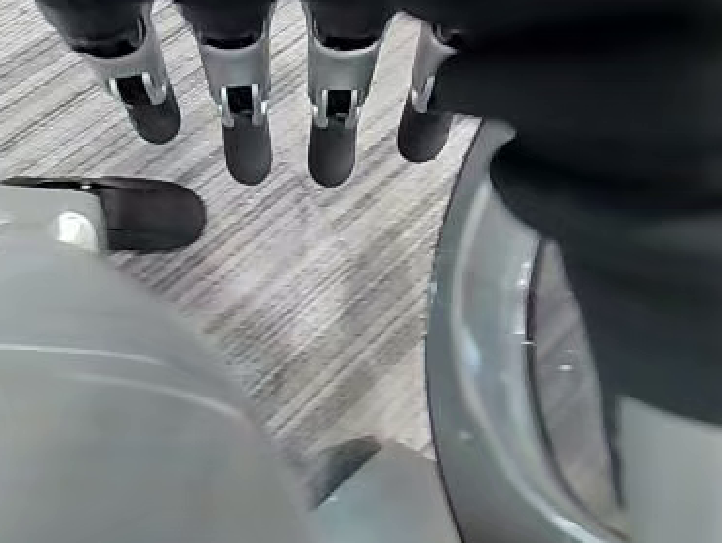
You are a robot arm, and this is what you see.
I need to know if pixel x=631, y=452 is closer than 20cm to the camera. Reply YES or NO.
YES
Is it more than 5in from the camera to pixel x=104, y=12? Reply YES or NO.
NO
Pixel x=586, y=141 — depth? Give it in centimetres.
6.6cm
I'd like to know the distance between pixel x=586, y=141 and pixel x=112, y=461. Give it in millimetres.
132mm
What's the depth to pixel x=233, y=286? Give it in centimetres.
58.6cm
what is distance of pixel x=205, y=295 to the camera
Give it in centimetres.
57.5cm
